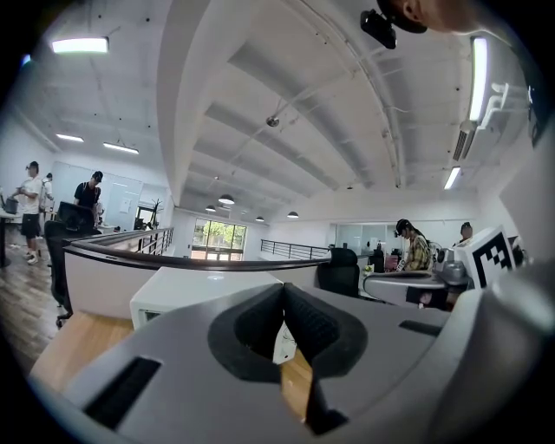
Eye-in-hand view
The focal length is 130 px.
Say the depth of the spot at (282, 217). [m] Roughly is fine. 6.05 metres
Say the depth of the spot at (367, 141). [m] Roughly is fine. 2.51 metres
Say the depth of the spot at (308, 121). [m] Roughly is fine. 2.27 metres
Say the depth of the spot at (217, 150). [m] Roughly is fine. 3.44 metres
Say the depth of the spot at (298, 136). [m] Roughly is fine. 2.90 metres
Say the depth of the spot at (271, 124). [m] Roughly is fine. 1.73 metres
